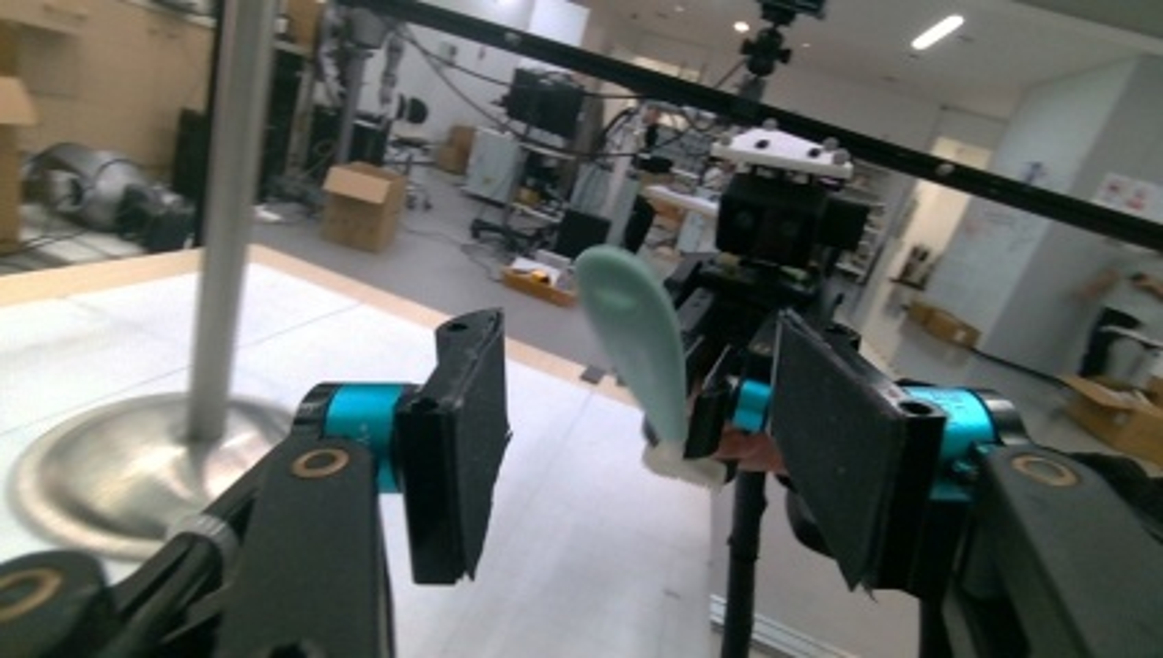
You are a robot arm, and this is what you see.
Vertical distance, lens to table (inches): 9.0
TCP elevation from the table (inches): 7.4
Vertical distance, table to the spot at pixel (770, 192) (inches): 8.9
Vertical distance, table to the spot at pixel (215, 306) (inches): 3.9
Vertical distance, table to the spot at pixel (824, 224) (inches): 8.7
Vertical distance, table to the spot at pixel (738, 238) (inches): 8.1
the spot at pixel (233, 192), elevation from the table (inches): 6.1
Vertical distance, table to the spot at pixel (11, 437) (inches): 0.0
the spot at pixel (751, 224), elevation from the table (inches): 8.4
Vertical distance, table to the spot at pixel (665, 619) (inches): 0.0
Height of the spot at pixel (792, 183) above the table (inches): 9.2
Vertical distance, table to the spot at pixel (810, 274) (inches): 7.9
